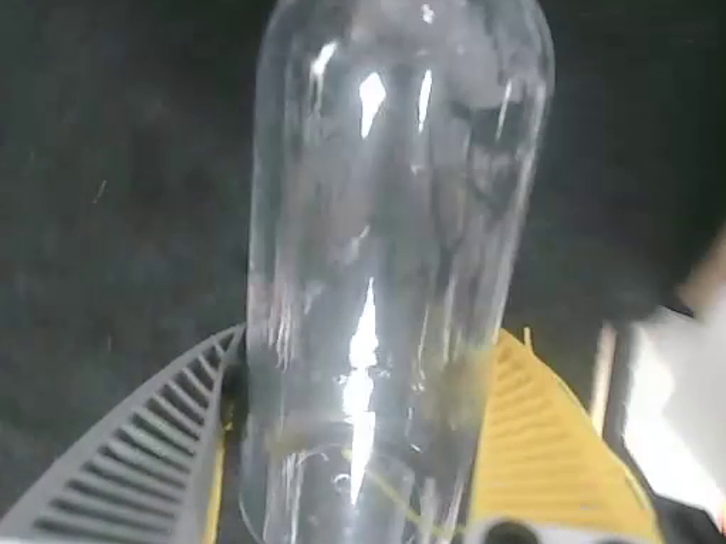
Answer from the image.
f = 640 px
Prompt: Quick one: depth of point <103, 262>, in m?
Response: Approximately 0.181 meters

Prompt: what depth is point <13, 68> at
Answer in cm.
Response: Approximately 15.7 centimeters

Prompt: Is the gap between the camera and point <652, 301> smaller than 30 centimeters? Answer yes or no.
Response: Yes

